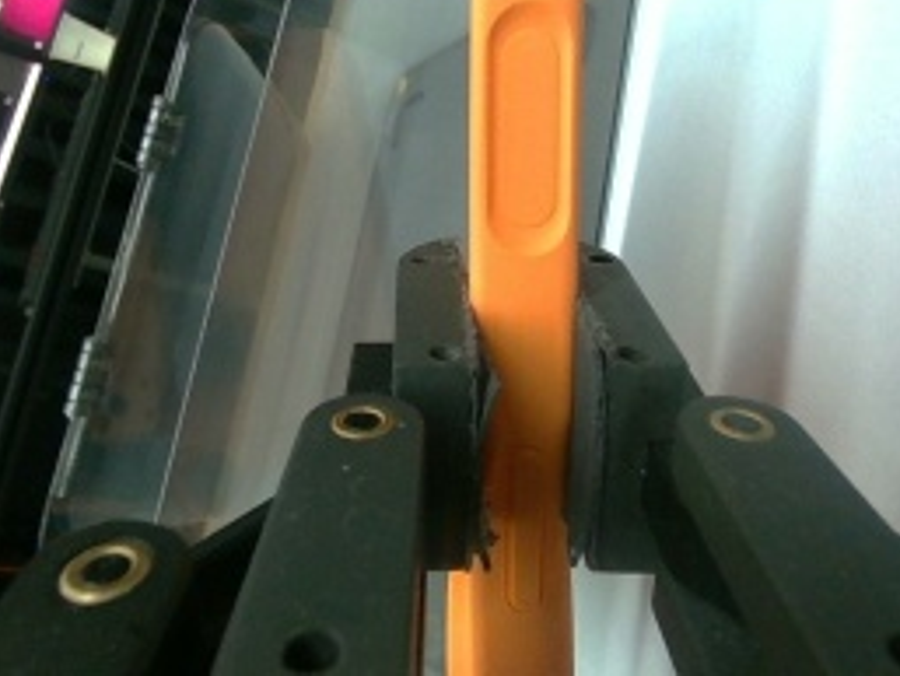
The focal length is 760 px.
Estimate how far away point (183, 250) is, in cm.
31.5
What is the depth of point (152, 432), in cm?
30.3
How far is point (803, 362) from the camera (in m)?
0.150
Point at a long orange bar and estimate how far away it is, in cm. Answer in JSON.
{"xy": [513, 597], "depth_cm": 8.8}
